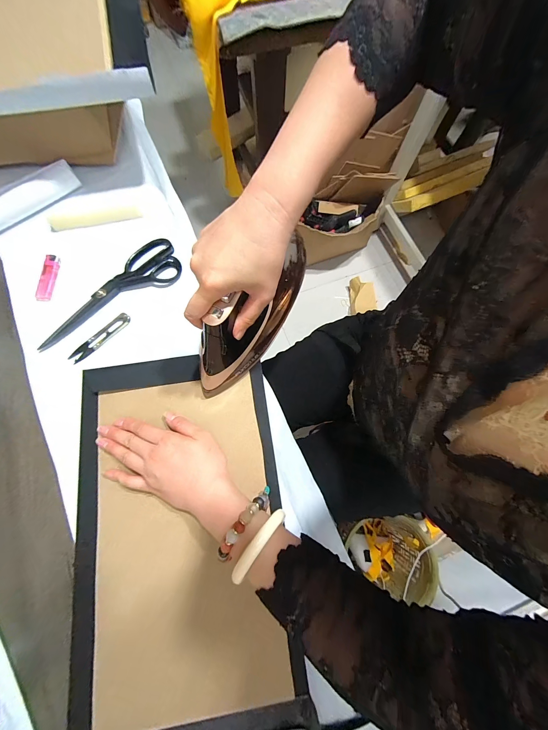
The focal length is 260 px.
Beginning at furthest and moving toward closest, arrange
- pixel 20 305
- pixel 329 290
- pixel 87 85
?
pixel 329 290 > pixel 20 305 > pixel 87 85

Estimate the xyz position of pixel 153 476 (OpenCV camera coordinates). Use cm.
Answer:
(-14.1, 13.0, 30.4)

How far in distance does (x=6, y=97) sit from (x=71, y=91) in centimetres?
8.1

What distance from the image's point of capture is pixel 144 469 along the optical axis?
30.6 cm

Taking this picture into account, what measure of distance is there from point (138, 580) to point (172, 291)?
0.386m

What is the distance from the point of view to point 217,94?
27.98 inches

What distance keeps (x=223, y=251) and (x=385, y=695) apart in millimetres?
368

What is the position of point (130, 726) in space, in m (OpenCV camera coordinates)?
(-0.145, 0.366, 0.263)

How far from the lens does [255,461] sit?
344 mm

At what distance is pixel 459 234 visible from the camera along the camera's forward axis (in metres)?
0.201

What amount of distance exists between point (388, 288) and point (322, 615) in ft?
4.185

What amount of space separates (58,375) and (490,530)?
514 mm

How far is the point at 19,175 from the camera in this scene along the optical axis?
0.448 m

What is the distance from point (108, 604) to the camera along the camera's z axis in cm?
28.7

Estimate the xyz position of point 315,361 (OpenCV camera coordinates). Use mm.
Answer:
(77, -6, 489)

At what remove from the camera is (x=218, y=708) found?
27.2 centimetres

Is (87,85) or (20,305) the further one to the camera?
(20,305)

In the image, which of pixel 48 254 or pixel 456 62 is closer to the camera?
pixel 456 62

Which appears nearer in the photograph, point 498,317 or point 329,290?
point 498,317

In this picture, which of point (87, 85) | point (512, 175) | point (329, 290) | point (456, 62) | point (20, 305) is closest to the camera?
point (512, 175)

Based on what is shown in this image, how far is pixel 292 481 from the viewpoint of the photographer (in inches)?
15.70

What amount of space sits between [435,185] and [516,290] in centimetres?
128.3

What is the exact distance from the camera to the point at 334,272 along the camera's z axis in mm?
1287
